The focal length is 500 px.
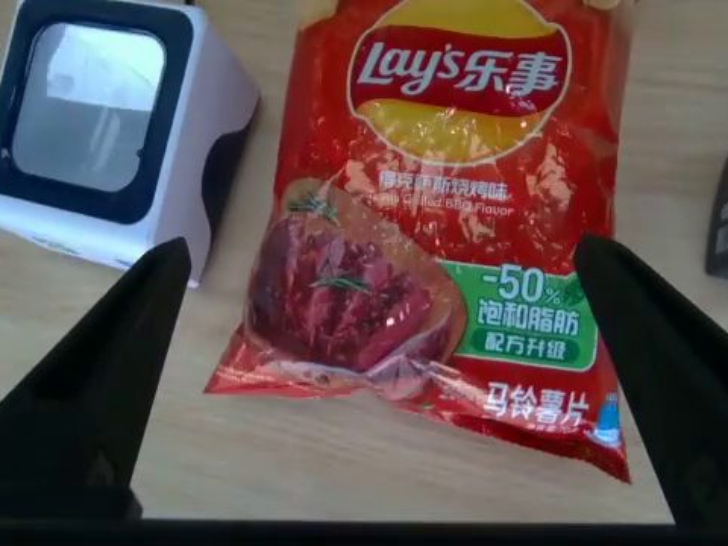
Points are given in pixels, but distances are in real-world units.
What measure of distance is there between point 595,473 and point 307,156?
0.197 meters

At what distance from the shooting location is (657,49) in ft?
0.883

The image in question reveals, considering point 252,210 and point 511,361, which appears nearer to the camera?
point 511,361

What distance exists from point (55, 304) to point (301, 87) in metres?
0.180

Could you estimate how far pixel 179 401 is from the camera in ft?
0.834

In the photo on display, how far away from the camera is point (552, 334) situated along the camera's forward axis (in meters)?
0.191

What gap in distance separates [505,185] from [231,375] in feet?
0.443

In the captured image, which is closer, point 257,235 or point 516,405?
point 516,405

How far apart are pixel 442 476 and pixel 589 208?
14.1 centimetres

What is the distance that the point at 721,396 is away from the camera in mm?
76

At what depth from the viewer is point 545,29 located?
0.206 metres

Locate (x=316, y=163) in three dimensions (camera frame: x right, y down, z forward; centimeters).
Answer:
(-2.0, -4.6, 20.7)

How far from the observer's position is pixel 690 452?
8.1 cm

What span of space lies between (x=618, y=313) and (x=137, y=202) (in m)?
0.180

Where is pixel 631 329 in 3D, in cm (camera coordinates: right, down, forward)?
(5.2, 1.1, 9.8)

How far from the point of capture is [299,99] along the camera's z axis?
21.6 cm

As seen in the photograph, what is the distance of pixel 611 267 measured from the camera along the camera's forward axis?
0.348 feet

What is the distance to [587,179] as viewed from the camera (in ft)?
0.653

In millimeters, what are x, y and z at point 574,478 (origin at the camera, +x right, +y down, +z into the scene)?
(99, 97, 237)

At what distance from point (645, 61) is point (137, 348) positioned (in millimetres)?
291
